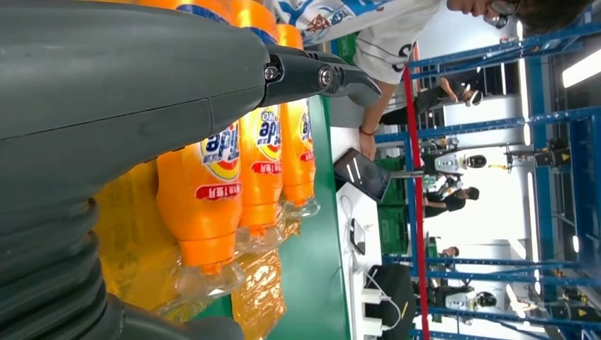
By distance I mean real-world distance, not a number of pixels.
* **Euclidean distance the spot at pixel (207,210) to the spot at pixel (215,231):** 23 millimetres
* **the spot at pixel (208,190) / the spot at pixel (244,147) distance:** 84 millimetres
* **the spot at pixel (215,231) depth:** 296 millimetres
